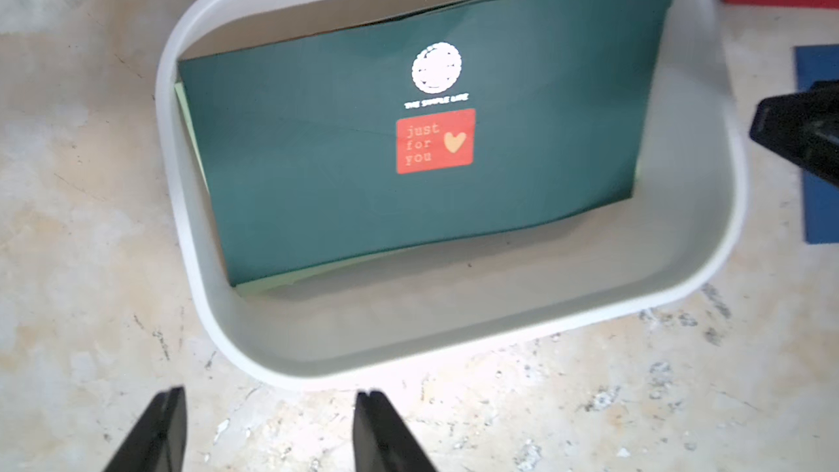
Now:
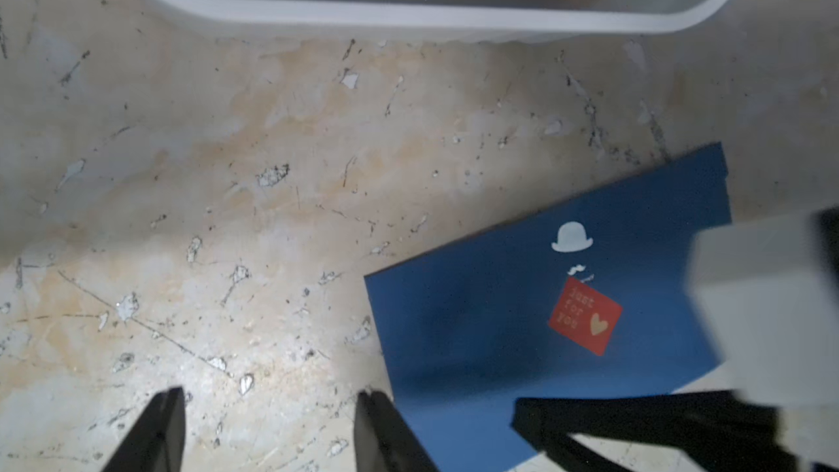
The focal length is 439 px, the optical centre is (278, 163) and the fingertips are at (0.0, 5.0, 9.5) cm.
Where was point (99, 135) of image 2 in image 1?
[236, 399]
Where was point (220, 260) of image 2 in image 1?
out of view
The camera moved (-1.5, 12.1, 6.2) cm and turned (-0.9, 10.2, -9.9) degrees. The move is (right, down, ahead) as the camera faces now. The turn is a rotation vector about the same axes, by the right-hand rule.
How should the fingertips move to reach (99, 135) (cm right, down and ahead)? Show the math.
In image 1: (236, 399)
Lens distortion: small, but non-square pixels can throw off triangulation
Estimated depth: about 17.5 cm
Right of the camera = (x - centre x) * depth / focal length = (99 - 278) * 17.5 / 439 = -7.1 cm
Down from the camera = (y - centre y) * depth / focal length = (135 - 163) * 17.5 / 439 = -1.1 cm
From the fingertips = (right, down, depth) - fingertips = (-7.1, -1.1, 17.5) - (0.0, 5.0, 9.5) = (-7.1, -6.1, 8.0) cm
Is that point where the fingertips would close? no
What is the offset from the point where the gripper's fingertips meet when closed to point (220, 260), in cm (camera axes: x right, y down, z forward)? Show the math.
In image 1: out of view, so can't triangulate
Estimated depth: about 18.6 cm
Right of the camera: about -2.4 cm
Down from the camera: about 3.9 cm
From the fingertips = (right, down, depth) - fingertips = (-2.4, 3.9, 18.6) - (0.0, 5.0, 9.5) = (-2.4, -1.1, 9.1) cm
Is that point where the fingertips would close? no
